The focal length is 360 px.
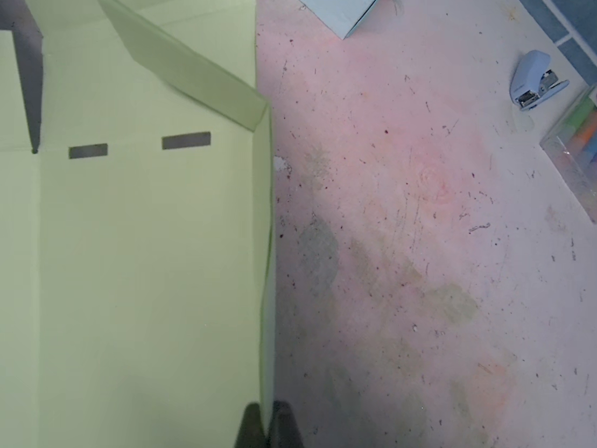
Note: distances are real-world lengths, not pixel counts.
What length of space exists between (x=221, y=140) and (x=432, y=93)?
28.4 cm

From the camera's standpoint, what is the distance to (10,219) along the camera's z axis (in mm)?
135

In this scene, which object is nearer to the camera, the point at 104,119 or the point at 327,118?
the point at 104,119

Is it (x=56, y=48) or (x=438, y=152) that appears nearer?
(x=56, y=48)

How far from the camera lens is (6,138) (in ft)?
0.453

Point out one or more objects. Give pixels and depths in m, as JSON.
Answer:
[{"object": "sheet", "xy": [17, 268], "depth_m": 0.134}]

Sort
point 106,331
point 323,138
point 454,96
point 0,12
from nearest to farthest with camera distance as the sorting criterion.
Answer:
1. point 106,331
2. point 0,12
3. point 323,138
4. point 454,96

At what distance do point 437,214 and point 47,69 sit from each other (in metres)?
0.282

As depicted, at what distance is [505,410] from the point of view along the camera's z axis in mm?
293

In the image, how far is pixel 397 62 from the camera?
13.25 inches

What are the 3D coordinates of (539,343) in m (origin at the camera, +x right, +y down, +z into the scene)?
(0.199, 0.093, 0.329)

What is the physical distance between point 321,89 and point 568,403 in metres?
0.314

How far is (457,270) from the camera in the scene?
1.006 feet

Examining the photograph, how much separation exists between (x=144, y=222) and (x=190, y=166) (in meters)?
0.026

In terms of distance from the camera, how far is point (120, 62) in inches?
5.28

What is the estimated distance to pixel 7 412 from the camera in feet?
0.412

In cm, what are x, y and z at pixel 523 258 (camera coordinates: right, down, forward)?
(19.8, 2.8, 34.8)

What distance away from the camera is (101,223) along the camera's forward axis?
0.426 ft
